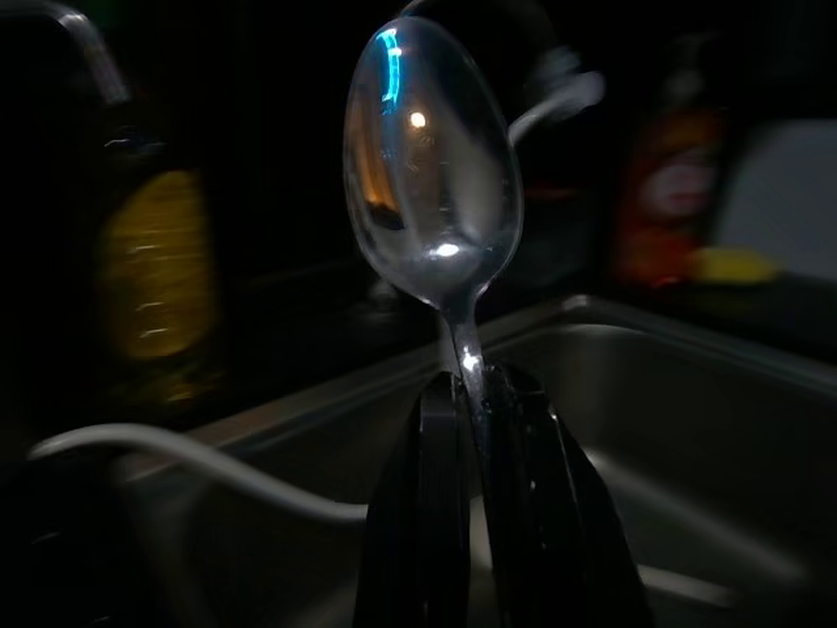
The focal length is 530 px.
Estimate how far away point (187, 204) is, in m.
0.350
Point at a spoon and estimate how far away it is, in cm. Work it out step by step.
Pixel: (432, 177)
Opposite edges: (360, 247), (520, 218)
Size in the image = √((520 − 360)² + (247 − 218)²) = 163 px
True size ≈ 4.2 cm
Depth = focal length × true size / size in the image = 530 × 4.2 / 163 = 13.7 cm
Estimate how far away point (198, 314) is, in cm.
37.5
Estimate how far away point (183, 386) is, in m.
0.375
